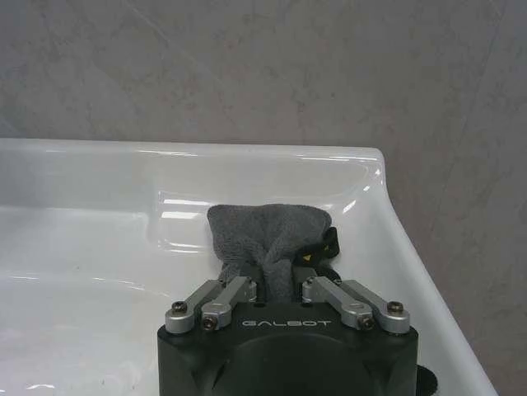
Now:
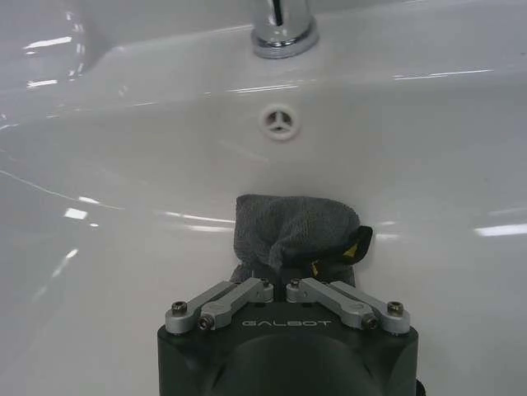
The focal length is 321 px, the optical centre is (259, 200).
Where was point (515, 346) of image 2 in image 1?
out of view
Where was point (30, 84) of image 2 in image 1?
out of view
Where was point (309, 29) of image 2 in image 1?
out of view
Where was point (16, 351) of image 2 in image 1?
out of view
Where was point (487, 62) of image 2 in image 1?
[56, 269]
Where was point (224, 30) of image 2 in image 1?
out of view
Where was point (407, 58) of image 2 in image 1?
[14, 259]
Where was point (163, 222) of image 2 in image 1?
out of view
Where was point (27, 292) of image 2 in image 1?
out of view
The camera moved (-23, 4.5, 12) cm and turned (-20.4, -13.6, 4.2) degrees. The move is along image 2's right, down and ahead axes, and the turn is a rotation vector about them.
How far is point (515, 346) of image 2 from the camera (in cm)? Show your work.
Match in image 1: out of view, so can't triangulate
Depth by eye ≈ 18.5 cm
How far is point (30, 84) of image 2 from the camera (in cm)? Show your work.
Match in image 1: out of view, so can't triangulate
Depth by eye ≈ 28.1 cm
